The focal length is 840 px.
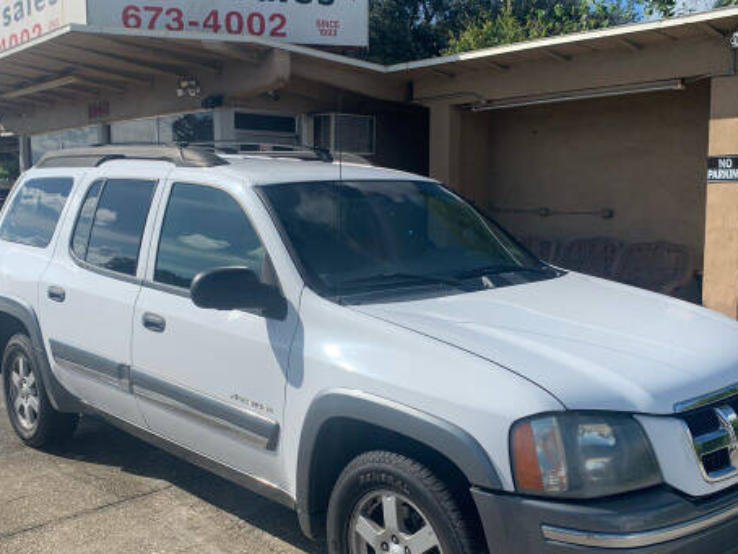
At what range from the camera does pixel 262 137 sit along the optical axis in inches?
414

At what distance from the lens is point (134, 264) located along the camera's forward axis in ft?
14.0

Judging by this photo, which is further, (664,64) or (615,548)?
(664,64)

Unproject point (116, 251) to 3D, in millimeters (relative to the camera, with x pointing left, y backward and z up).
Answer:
(1344, -4448, 138)

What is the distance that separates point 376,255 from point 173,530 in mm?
1758

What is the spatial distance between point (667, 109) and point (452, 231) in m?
5.76

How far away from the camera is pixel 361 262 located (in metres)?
3.68

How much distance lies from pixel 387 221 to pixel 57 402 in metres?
2.37

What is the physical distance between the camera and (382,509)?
307 centimetres

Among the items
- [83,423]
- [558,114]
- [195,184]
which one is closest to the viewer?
[195,184]

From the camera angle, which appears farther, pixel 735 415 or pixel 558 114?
pixel 558 114

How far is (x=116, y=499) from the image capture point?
4593 millimetres

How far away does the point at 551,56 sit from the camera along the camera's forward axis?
853 cm

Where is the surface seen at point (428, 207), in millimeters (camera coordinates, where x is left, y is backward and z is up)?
(-304, -4294, 358)

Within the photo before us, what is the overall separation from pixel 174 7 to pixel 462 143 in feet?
12.6

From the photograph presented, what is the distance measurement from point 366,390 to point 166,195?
1790mm

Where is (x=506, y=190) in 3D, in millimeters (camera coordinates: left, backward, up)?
(-1737, -10586, 1088)

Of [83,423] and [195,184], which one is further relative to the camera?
[83,423]

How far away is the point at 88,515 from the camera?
14.4 ft

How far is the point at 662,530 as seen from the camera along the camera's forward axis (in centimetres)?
254

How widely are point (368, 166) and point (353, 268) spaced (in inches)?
44.1

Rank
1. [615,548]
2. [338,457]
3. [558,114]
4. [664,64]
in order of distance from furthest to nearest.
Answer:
[558,114]
[664,64]
[338,457]
[615,548]

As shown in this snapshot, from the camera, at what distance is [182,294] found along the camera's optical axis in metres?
3.91
